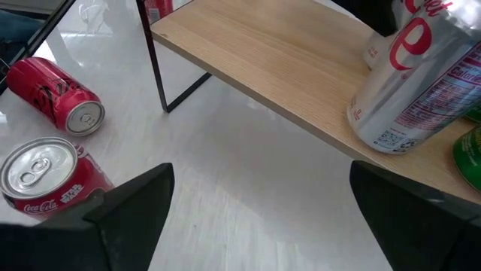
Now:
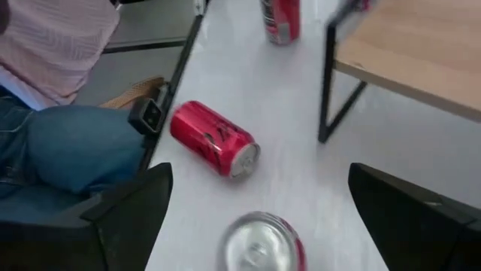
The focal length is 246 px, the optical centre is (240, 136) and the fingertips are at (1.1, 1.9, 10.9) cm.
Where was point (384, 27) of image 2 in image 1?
[199, 17]
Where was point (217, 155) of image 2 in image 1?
[53, 107]
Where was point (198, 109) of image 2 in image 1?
[40, 64]
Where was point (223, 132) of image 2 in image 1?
[62, 87]
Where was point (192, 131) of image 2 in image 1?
[28, 83]
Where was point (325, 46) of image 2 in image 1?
[139, 14]
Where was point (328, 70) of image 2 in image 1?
[149, 38]
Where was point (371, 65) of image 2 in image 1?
[175, 38]
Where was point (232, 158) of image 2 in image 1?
[68, 111]
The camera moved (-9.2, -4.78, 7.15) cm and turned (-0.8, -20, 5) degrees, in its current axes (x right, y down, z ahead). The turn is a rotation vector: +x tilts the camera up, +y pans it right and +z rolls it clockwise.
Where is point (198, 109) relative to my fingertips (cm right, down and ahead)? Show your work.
In image 1: (40, 64)
Lens distortion: small
Without the rotation = (40, 64) rotated by (0.8, 20, -5) degrees = (150, 85)
Disparity in x = 150 − 198 = -48 px
Pixels from centre = 150 − 240 = -90 px
Depth = (focal length × move right − pixels from centre × move ahead) ÷ disparity = (246 × (-9.2) − (-90) × 7.15) ÷ (-48) = (-2263.2 − (-643.5)) ÷ (-48) = -1619.7 ÷ (-48) = 33.7 cm
Right of the camera = (x − centre x) × depth ÷ focal length = (198 − 240) × 33.7 ÷ 246 = -5.8 cm
Down from the camera = (y − centre y) × depth ÷ focal length = (109 − 136) × 33.7 ÷ 246 = -3.7 cm
Offset = (right, down, depth) − fingertips = (-5.8, -3.7, 33.7) − (1.1, 1.9, 10.9) = (-6.9, -5.6, 22.8) cm
Between the fingers? no
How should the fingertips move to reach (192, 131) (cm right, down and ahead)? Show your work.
In image 1: (28, 83)
Lens distortion: small
Without the rotation = (28, 83) rotated by (0.8, 20, -5) degrees = (143, 102)
Disparity in x = 143 − 192 = -49 px
Pixels from centre = 143 − 240 = -97 px
Depth = (focal length × move right − pixels from centre × move ahead) ÷ disparity = (246 × (-9.2) − (-97) × 7.15) ÷ (-49) = (-2263.2 − (-693.55)) ÷ (-49) = -1569.65 ÷ (-49) = 32.0 cm
Right of the camera = (x − centre x) × depth ÷ focal length = (192 − 240) × 32.0 ÷ 246 = -6.2 cm
Down from the camera = (y − centre y) × depth ÷ focal length = (131 − 136) × 32.0 ÷ 246 = -0.7 cm
Offset = (right, down, depth) − fingertips = (-6.2, -0.7, 32.0) − (1.1, 1.9, 10.9) = (-7.3, -2.6, 21.1) cm
Between the fingers? no
